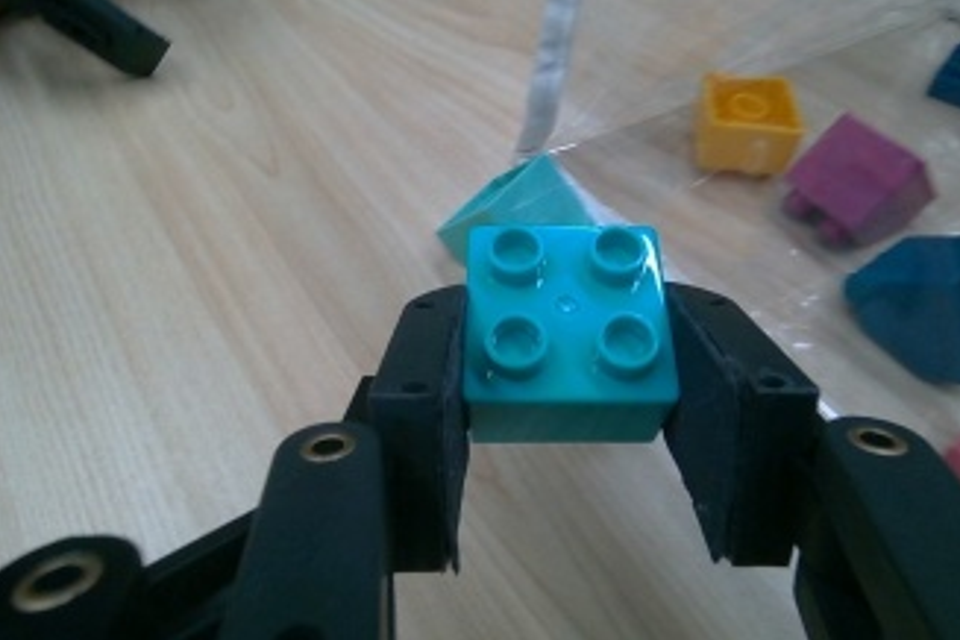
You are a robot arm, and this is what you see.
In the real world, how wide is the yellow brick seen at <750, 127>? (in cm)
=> 3.5
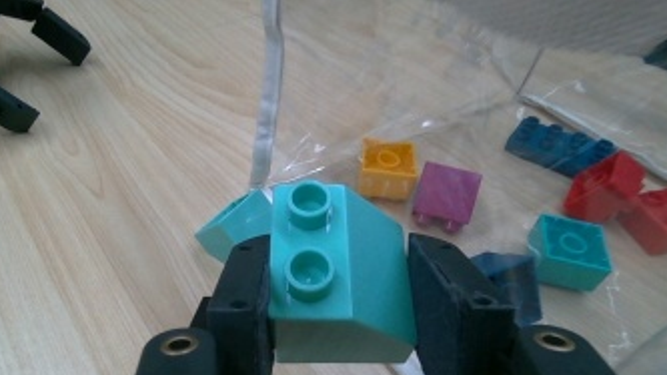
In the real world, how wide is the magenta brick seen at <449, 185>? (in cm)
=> 3.1
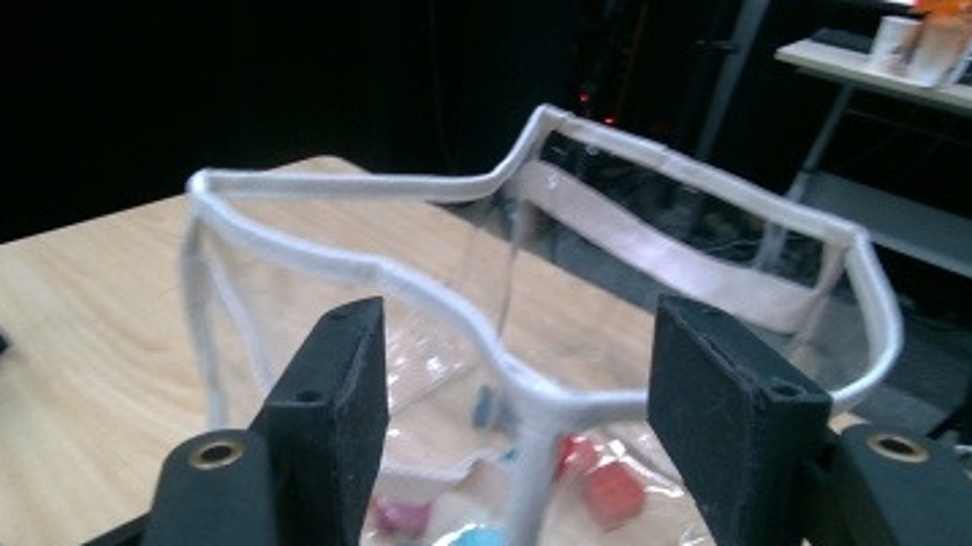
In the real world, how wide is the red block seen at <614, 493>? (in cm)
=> 3.7
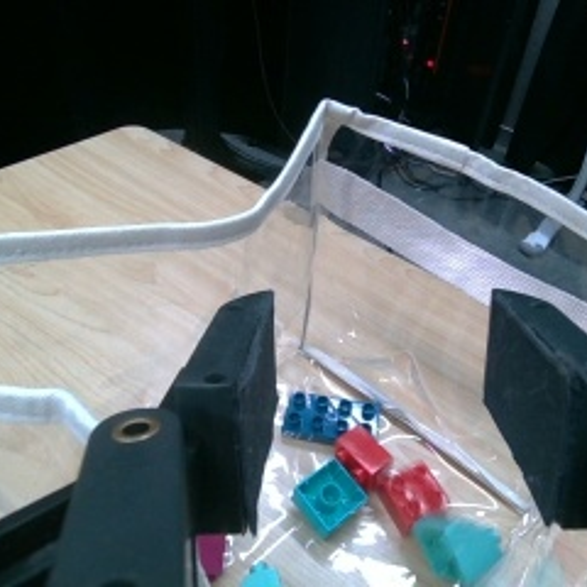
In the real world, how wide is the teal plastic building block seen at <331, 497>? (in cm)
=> 3.4
